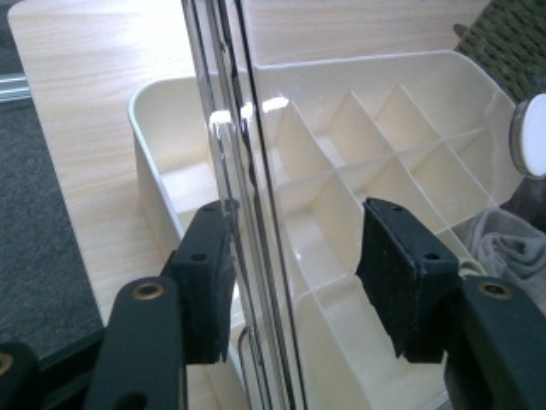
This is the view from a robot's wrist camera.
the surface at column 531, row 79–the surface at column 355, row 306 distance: 296mm
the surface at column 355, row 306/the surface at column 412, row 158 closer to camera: the surface at column 355, row 306
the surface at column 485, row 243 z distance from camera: 241mm
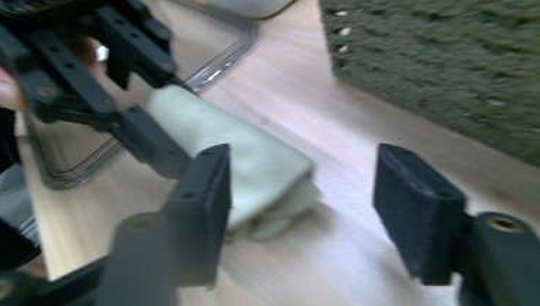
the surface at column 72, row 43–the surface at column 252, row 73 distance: 112mm
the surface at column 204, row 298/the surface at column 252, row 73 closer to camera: the surface at column 204, row 298
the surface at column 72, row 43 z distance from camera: 173mm
